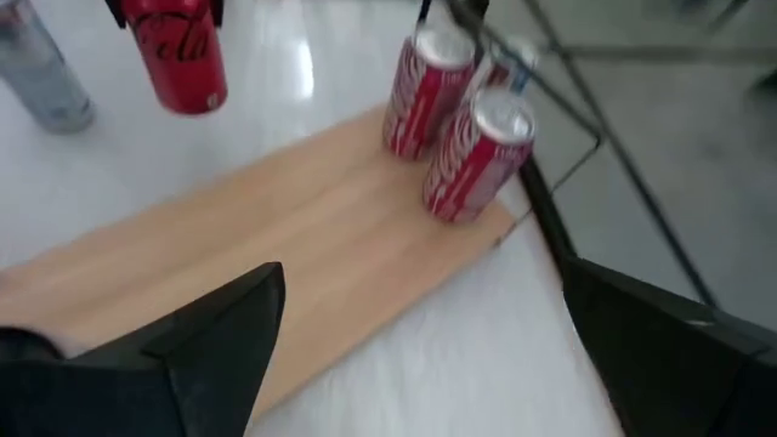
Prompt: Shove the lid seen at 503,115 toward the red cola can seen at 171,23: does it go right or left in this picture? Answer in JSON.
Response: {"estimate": "left"}

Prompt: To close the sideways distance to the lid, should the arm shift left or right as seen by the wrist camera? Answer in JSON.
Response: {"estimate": "right"}

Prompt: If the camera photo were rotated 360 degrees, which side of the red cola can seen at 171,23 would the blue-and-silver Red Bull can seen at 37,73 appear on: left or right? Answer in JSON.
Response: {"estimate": "left"}

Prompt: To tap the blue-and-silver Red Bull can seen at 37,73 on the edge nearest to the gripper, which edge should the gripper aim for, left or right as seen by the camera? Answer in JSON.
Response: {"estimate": "right"}

